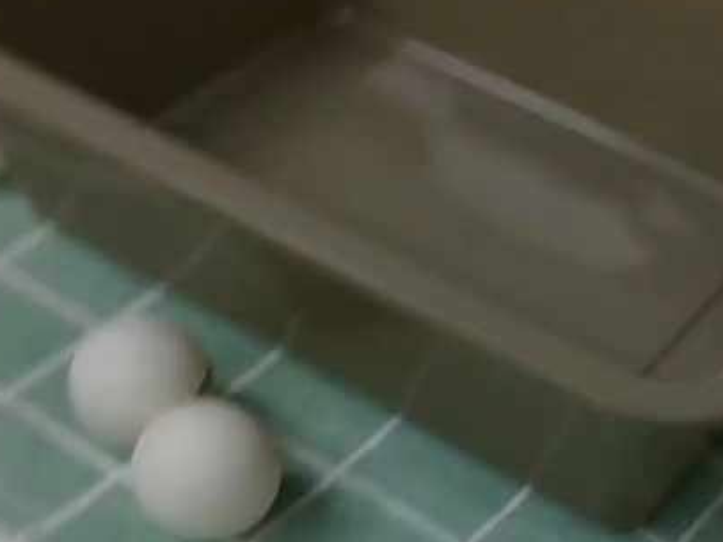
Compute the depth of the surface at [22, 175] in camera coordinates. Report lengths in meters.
Around 0.461 m.
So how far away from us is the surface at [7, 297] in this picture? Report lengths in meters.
Around 0.453 m.
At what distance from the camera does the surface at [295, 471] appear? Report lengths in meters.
Around 0.412 m.
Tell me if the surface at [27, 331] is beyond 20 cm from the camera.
Yes.
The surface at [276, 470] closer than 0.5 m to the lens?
Yes.
